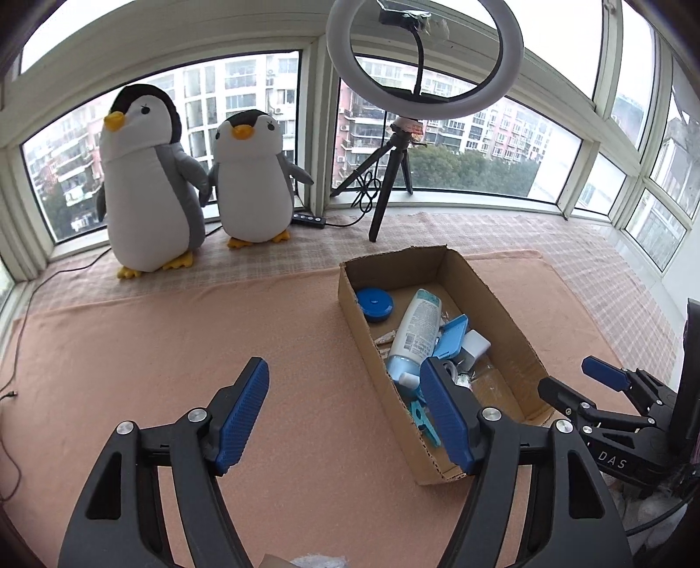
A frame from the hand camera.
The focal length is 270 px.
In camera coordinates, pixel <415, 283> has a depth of 37 cm.
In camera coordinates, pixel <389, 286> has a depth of 36 cm.
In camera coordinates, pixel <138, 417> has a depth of 20 cm.
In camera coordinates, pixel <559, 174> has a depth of 63 cm.
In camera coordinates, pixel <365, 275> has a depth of 33 cm.
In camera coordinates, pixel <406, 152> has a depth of 41 cm.
